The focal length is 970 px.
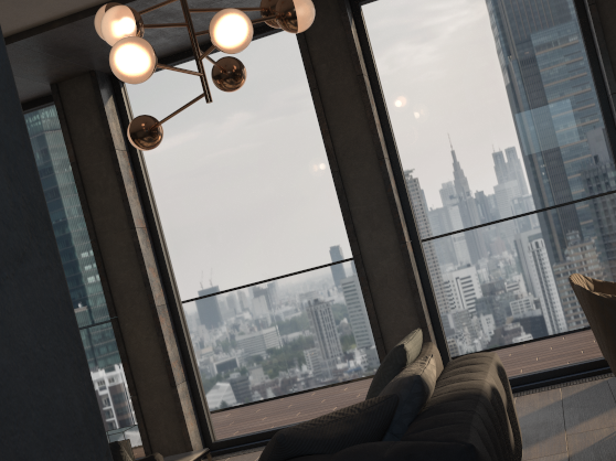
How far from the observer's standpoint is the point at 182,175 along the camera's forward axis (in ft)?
24.3

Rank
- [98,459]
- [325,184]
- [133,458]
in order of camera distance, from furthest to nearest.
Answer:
[325,184]
[133,458]
[98,459]

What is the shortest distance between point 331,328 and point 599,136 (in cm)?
232

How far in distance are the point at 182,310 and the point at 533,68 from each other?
3115mm

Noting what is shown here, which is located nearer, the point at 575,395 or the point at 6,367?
the point at 6,367

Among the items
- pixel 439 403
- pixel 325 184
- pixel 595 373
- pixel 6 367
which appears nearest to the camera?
pixel 6 367

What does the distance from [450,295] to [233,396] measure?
71.7 inches

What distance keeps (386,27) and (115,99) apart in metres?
2.12

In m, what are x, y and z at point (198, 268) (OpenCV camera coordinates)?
(-0.84, 0.29, 7.40)

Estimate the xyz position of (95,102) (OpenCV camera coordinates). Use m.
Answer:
(-1.58, -0.95, 7.27)

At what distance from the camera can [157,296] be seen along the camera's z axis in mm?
7237

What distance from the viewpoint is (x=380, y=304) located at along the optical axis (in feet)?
22.3

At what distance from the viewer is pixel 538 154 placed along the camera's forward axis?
6.80 m

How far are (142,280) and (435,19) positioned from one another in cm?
283

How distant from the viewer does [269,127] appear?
23.8ft

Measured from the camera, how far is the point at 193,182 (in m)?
7.39

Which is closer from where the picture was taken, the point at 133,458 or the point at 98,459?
the point at 98,459

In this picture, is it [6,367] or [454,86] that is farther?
[454,86]

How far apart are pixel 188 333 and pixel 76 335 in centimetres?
675

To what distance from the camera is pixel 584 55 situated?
672 centimetres

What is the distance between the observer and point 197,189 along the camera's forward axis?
7.38 metres

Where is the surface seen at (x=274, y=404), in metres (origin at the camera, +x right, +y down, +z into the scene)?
(-0.25, 1.31, 7.28)

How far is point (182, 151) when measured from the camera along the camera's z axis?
7.40 meters
